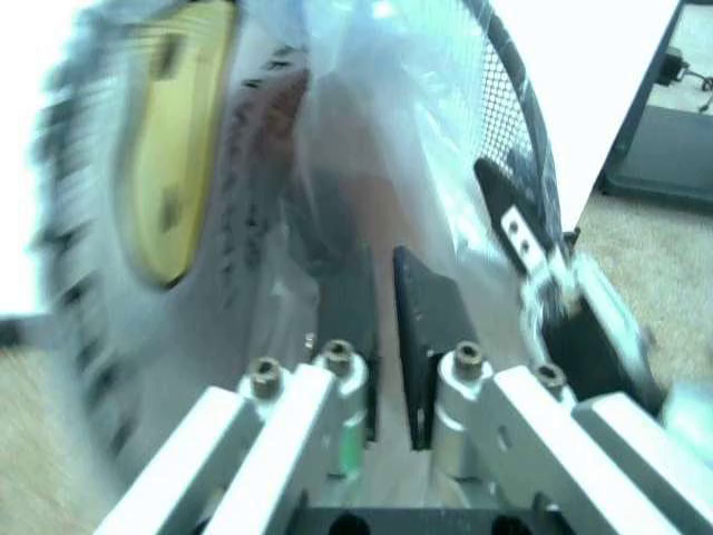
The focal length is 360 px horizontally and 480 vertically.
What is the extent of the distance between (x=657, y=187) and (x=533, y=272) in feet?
3.159

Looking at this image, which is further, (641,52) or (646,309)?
(646,309)

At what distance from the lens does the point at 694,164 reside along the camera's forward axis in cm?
94.2

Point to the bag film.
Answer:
[368,144]

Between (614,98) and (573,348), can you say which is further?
(614,98)

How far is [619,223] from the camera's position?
0.850m

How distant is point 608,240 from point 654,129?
40.9cm

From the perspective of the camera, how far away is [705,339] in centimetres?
66.1

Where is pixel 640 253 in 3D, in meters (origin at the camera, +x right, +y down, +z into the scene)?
(0.635, -0.030, 0.793)

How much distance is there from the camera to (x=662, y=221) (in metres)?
0.874

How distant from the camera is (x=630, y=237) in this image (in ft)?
2.692

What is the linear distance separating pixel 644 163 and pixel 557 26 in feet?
2.097

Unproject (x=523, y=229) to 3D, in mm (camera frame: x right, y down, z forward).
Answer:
(88, -17, 187)

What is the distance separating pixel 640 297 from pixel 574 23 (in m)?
0.457

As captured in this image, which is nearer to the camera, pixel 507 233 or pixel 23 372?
pixel 507 233

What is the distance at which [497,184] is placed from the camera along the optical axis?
0.644ft

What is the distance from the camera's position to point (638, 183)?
34.26 inches

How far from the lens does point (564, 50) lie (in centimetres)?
50.7
